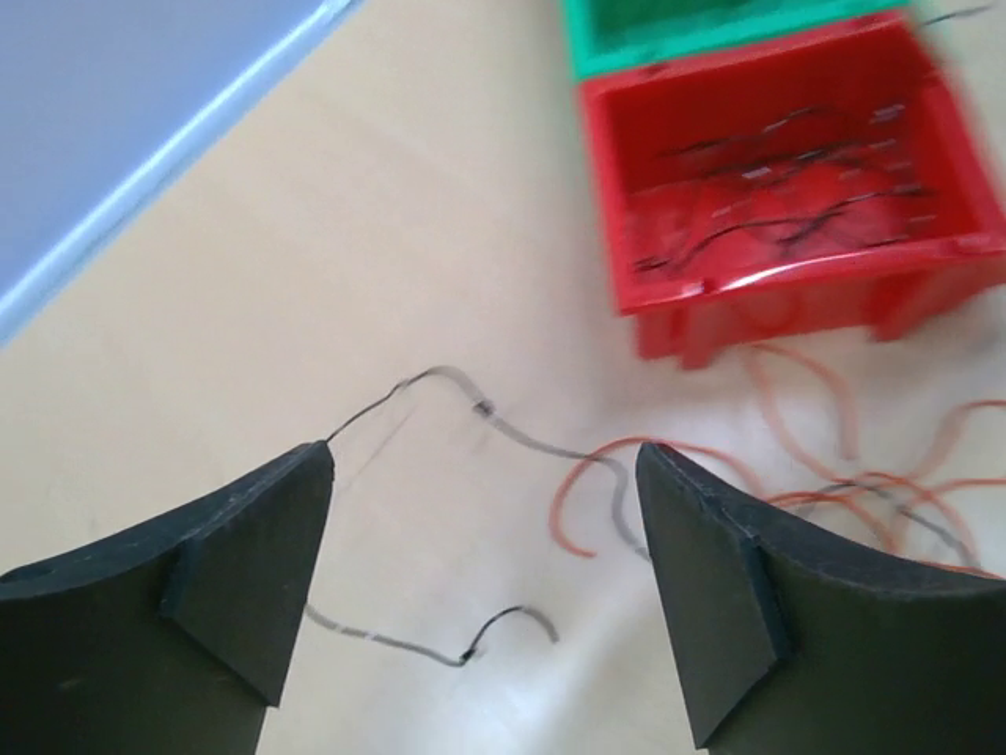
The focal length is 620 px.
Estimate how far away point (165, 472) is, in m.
0.345
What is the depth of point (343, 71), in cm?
42.1
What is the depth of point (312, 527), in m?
0.137
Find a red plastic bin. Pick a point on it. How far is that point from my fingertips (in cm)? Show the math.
Where the fingertips would meet: at (483, 453), depth ≈ 14.9 cm
Red plastic bin: at (794, 184), depth ≈ 31.9 cm
Ahead = object depth − fingertip depth = 31.9 − 14.9 = 17.0 cm
Right of the fingertips ≈ 15.6 cm
Down from the fingertips ≈ -12.1 cm
Total distance = √(ahead² + right² + down²) = √(17.0² + 15.6² + (-12.1)²) = 26.1 cm
